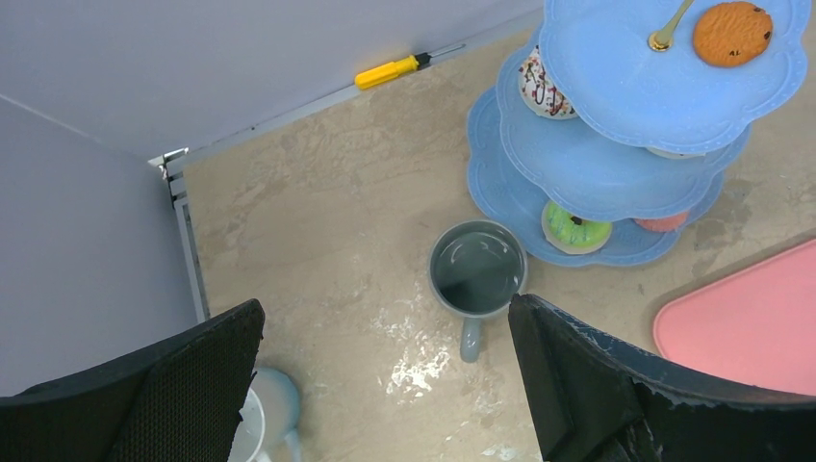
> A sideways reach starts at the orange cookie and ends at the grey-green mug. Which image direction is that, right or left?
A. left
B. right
A.
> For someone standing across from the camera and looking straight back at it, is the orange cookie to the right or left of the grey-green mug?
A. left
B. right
A.
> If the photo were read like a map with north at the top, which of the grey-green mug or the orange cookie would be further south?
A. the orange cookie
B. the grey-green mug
B.
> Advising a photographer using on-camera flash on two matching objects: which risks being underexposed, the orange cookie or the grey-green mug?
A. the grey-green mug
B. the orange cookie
A.
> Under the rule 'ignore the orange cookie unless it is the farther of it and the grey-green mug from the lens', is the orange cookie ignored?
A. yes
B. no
A.
